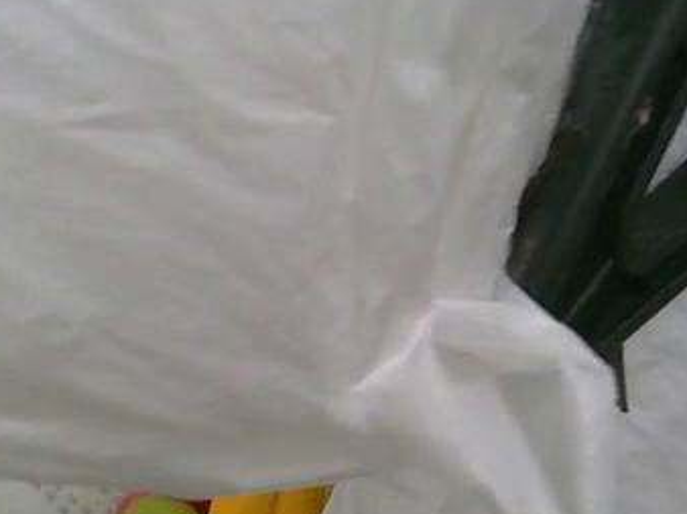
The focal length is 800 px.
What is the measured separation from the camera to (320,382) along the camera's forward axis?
0.067 metres

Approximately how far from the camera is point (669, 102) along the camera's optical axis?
3.05 inches

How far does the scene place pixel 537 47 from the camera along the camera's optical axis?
7.4 centimetres

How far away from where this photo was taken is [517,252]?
0.244ft

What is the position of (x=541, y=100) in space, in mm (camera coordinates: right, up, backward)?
(18, 14, -74)

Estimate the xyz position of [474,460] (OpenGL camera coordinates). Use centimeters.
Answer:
(1.1, -1.8, -6.9)

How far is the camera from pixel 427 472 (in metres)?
0.071

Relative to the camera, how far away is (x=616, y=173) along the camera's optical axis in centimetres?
7.4

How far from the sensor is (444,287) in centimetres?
7.1

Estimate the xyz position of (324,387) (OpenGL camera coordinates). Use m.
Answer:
(-0.002, -0.011, -0.067)

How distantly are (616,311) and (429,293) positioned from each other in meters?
0.023

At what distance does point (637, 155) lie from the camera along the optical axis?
2.96 inches

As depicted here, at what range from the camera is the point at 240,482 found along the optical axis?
73 millimetres
